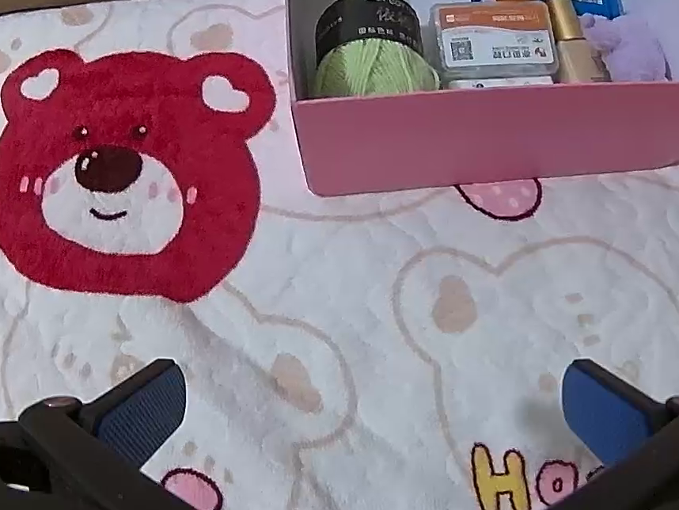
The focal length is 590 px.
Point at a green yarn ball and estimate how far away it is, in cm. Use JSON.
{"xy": [374, 52], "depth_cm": 34.4}
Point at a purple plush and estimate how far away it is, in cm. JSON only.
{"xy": [631, 48], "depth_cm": 36.4}
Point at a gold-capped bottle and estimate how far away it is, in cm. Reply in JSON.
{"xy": [574, 40], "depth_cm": 39.6}
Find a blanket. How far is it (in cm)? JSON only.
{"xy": [331, 294], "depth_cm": 35.5}
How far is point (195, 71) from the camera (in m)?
0.42
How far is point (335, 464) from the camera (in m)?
0.30
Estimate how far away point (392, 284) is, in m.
0.36
